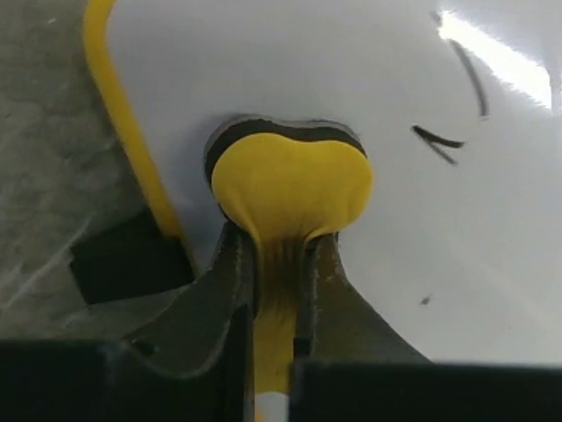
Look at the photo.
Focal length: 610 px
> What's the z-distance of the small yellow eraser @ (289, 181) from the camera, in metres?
0.129m
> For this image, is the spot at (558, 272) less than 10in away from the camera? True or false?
True
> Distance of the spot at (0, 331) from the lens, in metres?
0.172m
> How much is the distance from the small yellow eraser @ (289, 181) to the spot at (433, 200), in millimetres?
45mm
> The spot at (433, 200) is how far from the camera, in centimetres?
15.4cm
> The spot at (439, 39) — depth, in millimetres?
144mm
